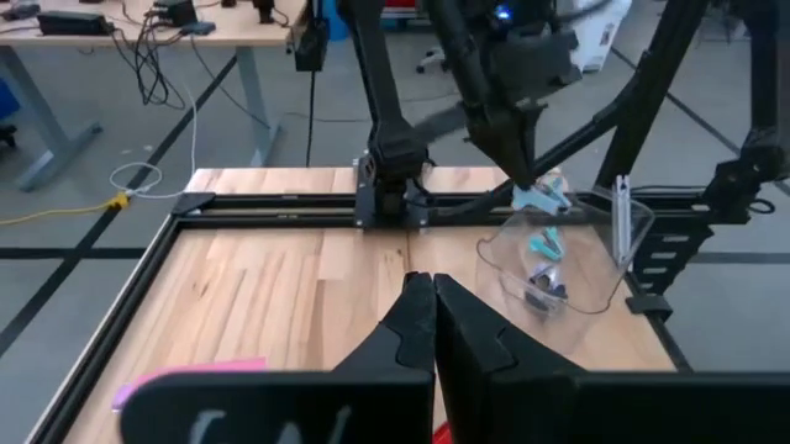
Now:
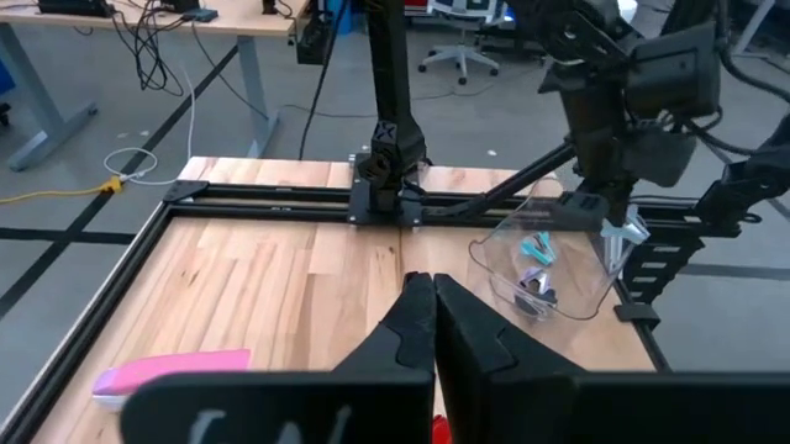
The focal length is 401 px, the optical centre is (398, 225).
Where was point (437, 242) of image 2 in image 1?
[445, 242]
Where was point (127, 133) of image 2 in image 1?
[131, 149]
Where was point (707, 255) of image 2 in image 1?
[721, 244]
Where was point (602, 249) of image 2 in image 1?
[611, 242]
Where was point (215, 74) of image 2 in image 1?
[215, 86]
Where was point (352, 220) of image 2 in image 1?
[358, 224]
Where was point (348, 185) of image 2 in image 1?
[353, 190]
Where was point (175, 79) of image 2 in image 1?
[177, 93]
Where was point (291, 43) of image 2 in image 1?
[290, 51]
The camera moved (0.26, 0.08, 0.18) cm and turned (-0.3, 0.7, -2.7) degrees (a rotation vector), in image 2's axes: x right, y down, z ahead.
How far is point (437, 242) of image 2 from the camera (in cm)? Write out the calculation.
In image 1: (445, 242)
Lens distortion: small
With the camera's turn undone = (445, 242) rotated by (0.3, -0.7, 2.7) degrees = (439, 242)
Parallax in x = 439 − 437 = 2 px, too small to triangulate
Depth by eye ≈ 67.5 cm
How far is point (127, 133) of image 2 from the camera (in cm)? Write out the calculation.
In image 1: (131, 149)
Lens distortion: small
With the camera's turn undone = (131, 149) rotated by (0.3, -0.7, 2.7) degrees = (128, 133)
Parallax in x = 128 − 127 = 1 px, too small to triangulate
Depth by eye ≈ 244.1 cm
